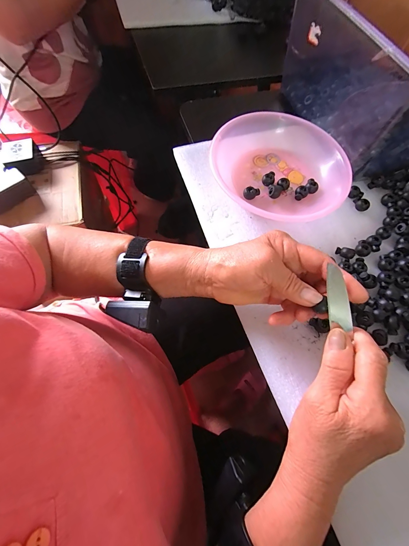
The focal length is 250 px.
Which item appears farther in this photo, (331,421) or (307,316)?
(307,316)

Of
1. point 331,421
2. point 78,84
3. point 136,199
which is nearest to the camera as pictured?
point 331,421

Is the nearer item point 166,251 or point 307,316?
point 307,316

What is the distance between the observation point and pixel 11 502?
0.454 feet

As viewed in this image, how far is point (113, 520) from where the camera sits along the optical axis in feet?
0.545

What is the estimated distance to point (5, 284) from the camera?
0.677 ft

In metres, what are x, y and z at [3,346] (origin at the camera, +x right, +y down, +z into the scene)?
(-0.135, 0.049, 0.167)

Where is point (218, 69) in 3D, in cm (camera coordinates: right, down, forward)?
(2.7, -40.0, 48.9)

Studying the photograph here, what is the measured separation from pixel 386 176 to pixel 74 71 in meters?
0.762

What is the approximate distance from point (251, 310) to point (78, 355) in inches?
7.27

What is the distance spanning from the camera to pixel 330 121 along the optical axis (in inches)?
14.92

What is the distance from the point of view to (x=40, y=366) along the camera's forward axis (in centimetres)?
17.9

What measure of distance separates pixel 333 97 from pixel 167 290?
1.324ft

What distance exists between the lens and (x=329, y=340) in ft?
0.720

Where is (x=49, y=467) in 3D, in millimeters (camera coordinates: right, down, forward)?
(-98, 122, 156)

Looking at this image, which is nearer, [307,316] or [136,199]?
[307,316]

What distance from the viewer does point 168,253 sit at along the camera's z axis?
0.889 ft

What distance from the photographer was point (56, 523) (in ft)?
0.488

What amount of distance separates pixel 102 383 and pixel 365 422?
0.202m

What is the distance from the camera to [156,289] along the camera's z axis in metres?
0.292

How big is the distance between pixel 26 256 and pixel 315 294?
0.273 m

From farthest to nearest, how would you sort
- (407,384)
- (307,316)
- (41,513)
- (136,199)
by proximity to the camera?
(136,199)
(407,384)
(307,316)
(41,513)

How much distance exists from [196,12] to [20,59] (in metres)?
0.411
